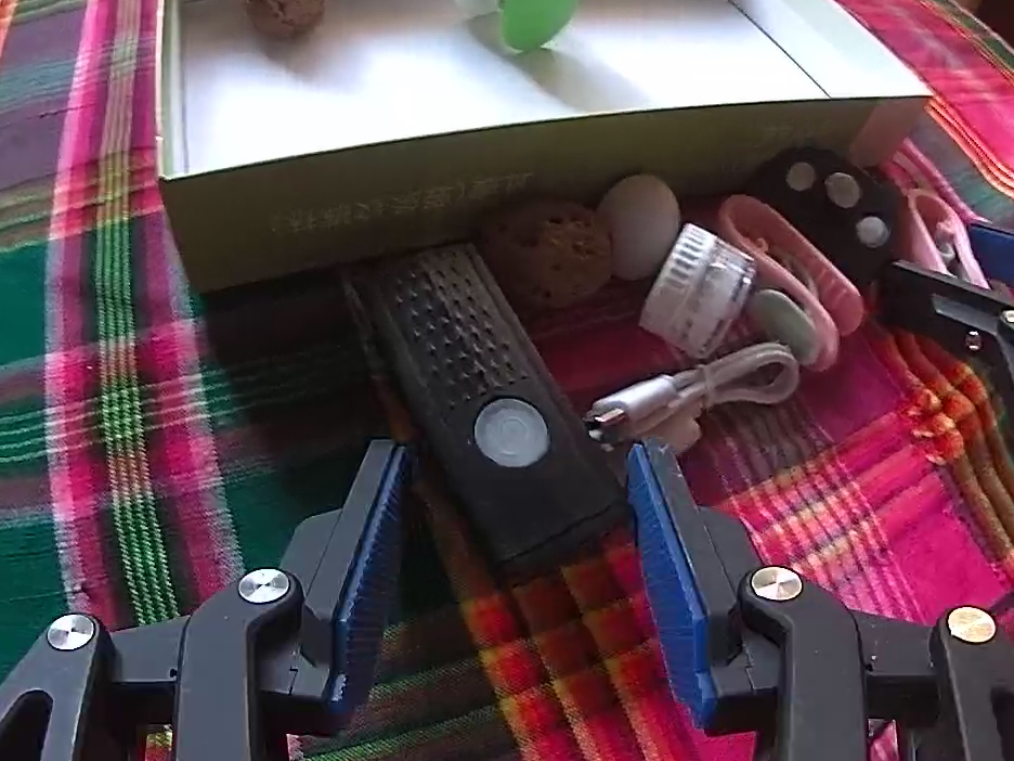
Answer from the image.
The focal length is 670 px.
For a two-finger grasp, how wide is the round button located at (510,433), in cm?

About 1.4 cm

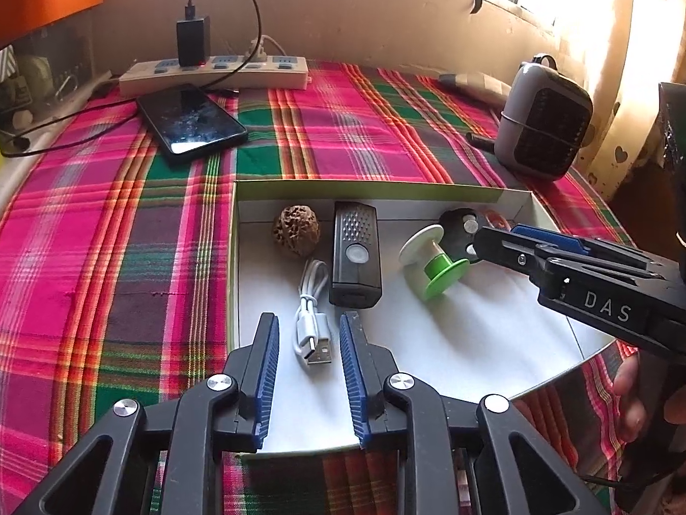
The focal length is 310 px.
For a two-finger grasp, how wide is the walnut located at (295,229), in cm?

About 2.7 cm

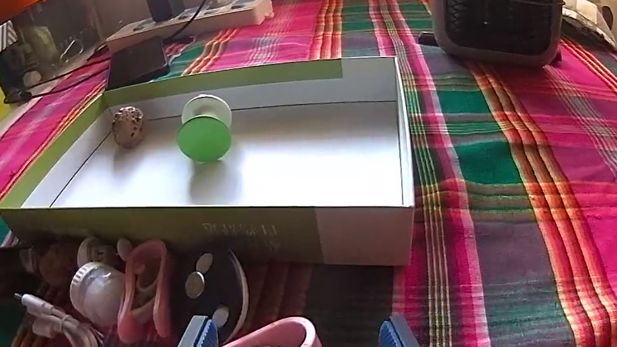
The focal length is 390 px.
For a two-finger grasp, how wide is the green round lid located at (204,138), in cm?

About 3.4 cm

